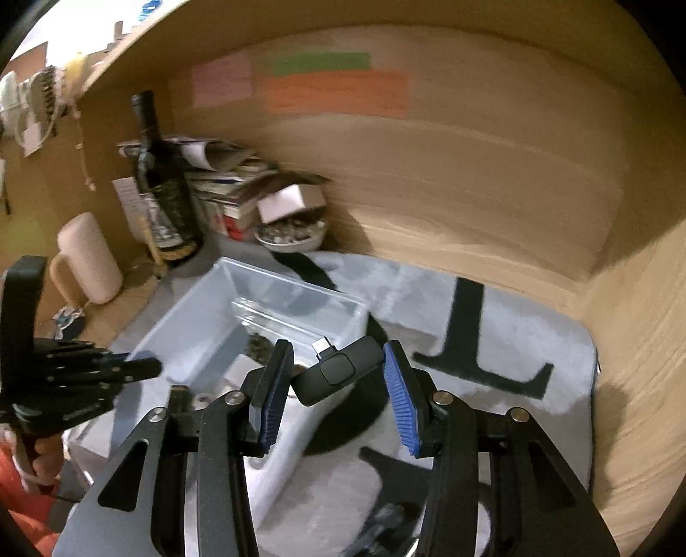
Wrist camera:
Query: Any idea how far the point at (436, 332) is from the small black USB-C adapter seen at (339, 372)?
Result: Approximately 0.197 meters.
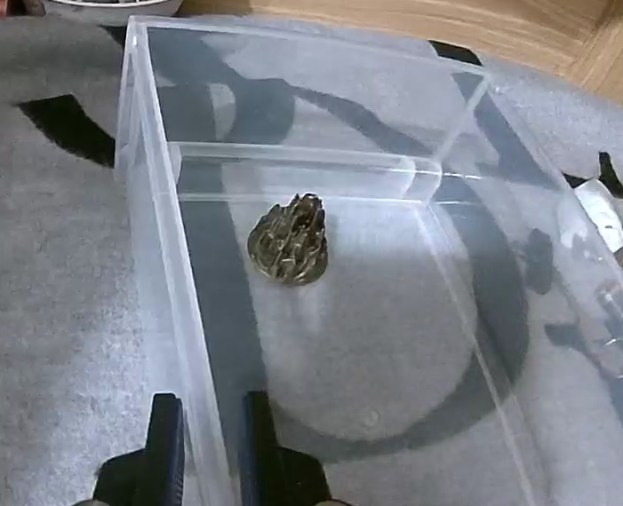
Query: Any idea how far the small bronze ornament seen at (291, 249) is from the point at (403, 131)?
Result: Approximately 0.080 meters.
